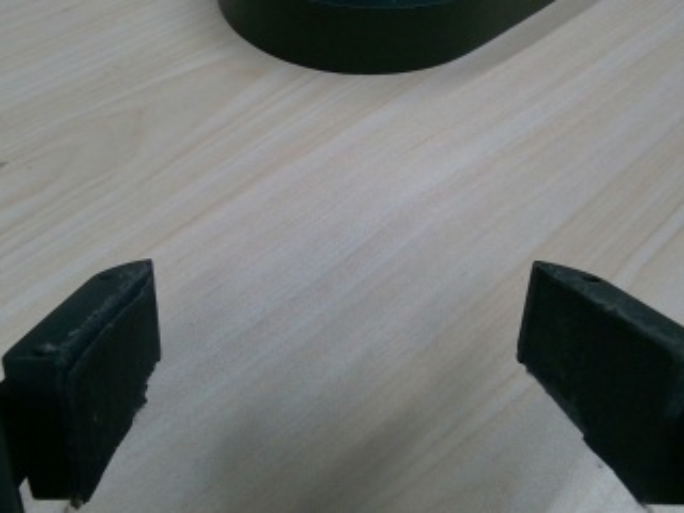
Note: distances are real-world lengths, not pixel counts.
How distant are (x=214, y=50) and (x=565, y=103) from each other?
6.09 inches

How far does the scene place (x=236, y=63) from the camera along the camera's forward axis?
207mm

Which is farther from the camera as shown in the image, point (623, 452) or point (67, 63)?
point (67, 63)

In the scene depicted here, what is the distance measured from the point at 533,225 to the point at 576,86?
0.078 meters

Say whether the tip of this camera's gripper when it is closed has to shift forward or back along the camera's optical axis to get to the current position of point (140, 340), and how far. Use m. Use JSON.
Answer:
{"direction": "back", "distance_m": 0.030}

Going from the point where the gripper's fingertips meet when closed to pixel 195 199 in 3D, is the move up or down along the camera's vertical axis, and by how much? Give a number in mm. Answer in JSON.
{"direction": "up", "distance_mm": 29}

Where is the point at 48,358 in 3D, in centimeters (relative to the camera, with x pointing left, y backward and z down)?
(4.0, -6.0, 1.4)

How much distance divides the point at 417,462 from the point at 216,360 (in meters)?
0.064

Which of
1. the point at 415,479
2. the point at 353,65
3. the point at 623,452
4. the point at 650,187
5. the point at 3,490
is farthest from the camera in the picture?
the point at 353,65

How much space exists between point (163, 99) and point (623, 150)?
18.6cm

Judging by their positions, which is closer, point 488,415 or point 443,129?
point 488,415

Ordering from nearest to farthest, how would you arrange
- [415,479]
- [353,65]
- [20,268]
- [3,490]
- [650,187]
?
[3,490] → [415,479] → [20,268] → [650,187] → [353,65]

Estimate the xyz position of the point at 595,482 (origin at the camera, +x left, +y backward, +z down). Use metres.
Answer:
(-0.066, -0.128, 0.059)

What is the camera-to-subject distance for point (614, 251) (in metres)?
0.164

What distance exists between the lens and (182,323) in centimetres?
14.3

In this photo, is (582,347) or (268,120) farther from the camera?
(268,120)

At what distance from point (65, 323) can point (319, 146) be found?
0.430 feet

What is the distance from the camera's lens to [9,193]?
0.166m

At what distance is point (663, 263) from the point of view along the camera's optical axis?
162mm

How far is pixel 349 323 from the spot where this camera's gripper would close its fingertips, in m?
0.035

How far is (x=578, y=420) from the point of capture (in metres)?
0.088

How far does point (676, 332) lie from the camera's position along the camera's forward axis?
7.4cm

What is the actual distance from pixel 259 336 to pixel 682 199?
157mm

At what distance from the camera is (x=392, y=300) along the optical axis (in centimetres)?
15.1

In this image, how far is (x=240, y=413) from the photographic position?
13.1cm

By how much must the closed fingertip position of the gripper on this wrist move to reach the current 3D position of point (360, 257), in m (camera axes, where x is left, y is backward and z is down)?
(-0.007, -0.045, -0.007)

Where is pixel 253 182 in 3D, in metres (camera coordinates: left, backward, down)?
(0.034, -0.173, -0.028)
